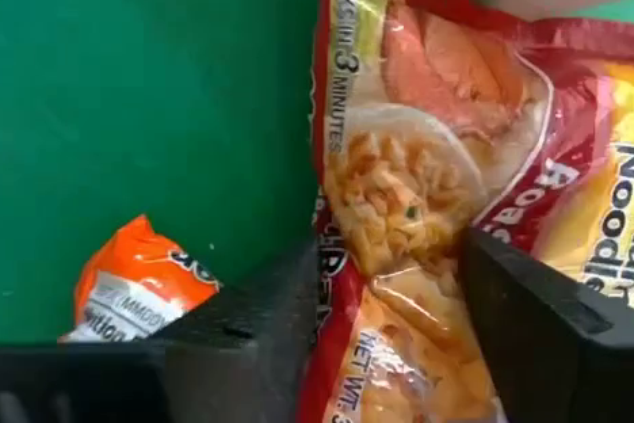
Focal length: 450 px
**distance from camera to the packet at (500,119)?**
About 3.9 inches

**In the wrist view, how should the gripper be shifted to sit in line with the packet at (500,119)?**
Right 0.8 inches / up 1.3 inches

